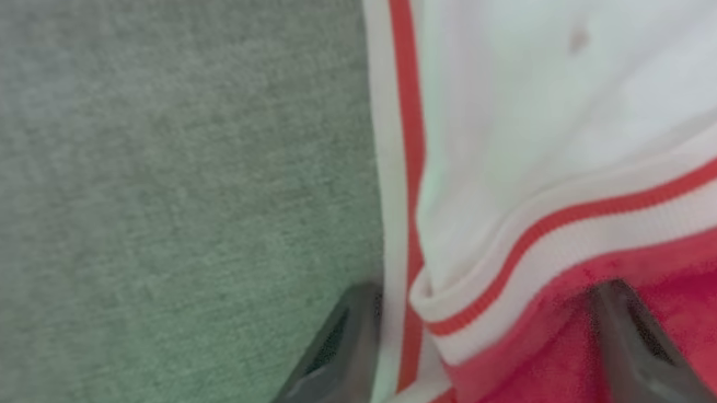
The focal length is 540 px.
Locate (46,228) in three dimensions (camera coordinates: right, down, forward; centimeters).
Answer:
(-5.6, 0.5, 11.2)

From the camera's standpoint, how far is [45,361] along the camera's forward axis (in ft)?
0.378

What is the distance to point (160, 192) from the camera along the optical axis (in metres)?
0.110

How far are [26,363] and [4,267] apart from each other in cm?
1.9

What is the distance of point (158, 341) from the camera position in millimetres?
113

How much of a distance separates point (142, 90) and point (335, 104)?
0.034 metres

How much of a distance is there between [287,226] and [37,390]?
0.058 m

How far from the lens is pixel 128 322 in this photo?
11.3 cm

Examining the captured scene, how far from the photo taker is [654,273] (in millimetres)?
94

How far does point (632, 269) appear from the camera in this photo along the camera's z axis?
0.093m

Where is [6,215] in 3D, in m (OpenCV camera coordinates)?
(-0.062, 0.003, 0.111)

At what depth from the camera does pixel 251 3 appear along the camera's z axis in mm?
104

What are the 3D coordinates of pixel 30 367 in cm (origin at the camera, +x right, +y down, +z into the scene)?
(-6.1, 3.2, 11.6)

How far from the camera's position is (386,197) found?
0.102 meters

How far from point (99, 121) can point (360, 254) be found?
0.052m

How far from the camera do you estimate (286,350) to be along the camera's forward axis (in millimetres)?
109
